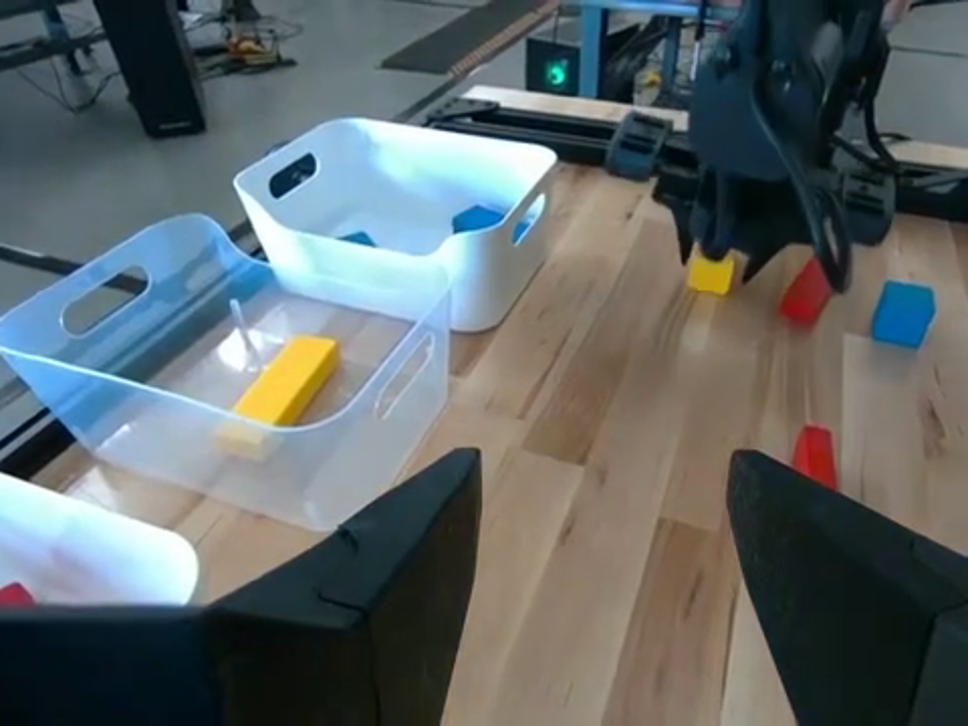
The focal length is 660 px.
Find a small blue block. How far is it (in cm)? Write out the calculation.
Pixel: (904, 309)
Opposite edges: (894, 343), (914, 282)
Apparent size = sqrt((914 - 894)**2 + (343 - 282)**2) = 64 px
Actual size ~ 4.2 cm
Distance = focal length * actual size / apparent size = 660 * 4.2 / 64 = 43.3 cm
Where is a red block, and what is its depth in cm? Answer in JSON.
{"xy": [815, 446], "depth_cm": 33.1}
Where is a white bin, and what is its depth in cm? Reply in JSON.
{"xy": [376, 180], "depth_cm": 53.8}
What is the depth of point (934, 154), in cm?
63.7
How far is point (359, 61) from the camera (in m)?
3.661
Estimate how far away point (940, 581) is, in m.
0.064
